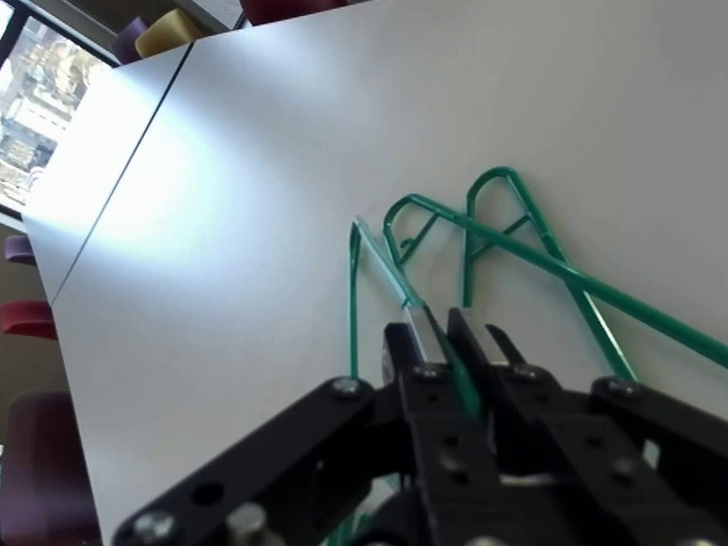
* **point-to-point distance the surface at 225,4–the surface at 519,18:** 322.1cm
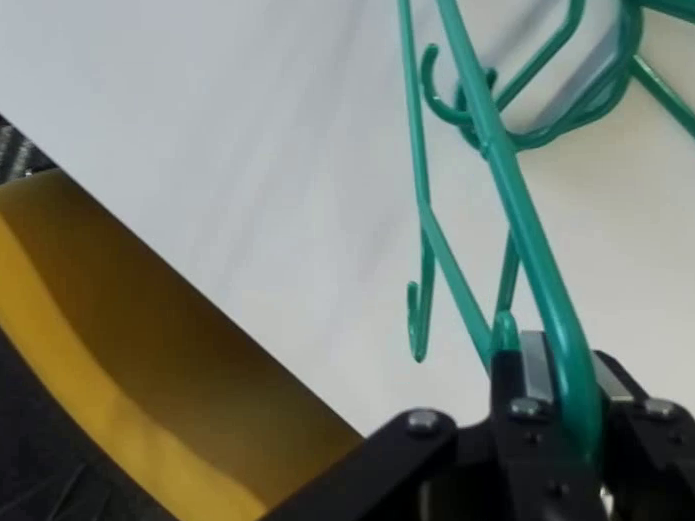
* **point-to-point distance the surface at 240,349–the surface at 11,450:** 175.9cm
